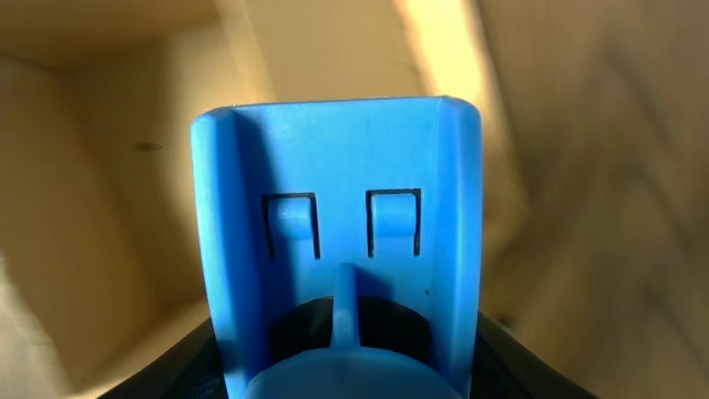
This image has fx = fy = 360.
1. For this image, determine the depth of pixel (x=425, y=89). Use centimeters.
26.1 centimeters.
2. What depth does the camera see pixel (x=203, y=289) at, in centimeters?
It's about 27.1 centimeters away.
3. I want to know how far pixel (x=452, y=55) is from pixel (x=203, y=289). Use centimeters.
It's about 24.9 centimeters.
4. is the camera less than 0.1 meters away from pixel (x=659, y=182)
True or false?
False
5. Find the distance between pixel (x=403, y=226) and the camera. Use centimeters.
I'd say 7.9 centimeters.
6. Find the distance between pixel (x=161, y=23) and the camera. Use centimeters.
It's 22.7 centimeters away.
